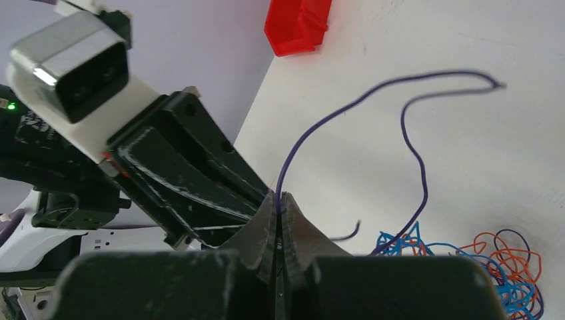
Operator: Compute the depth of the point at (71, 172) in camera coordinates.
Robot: 210 mm
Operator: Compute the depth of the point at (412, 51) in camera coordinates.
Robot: 440 mm
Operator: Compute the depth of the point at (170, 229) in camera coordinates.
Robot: 197 mm
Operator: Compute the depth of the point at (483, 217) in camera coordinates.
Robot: 340 mm
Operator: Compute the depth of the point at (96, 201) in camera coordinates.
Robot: 250 mm
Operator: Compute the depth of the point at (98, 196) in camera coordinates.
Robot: 253 mm
